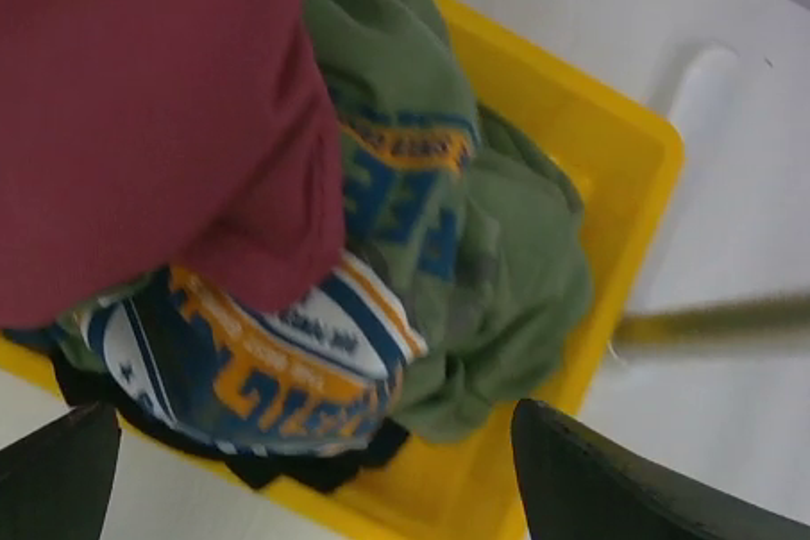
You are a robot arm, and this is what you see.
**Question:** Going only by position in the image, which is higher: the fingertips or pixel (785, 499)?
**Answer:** The fingertips.

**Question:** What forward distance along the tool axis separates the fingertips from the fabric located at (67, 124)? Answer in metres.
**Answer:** Approx. 0.102 metres.

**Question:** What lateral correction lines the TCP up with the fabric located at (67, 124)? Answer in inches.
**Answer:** Left 3.0 inches.

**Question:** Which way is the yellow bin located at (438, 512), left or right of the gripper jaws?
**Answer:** Right.

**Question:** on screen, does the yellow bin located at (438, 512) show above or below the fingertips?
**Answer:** Below.

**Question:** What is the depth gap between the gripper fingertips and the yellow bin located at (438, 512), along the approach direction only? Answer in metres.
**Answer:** Approx. 0.081 metres.

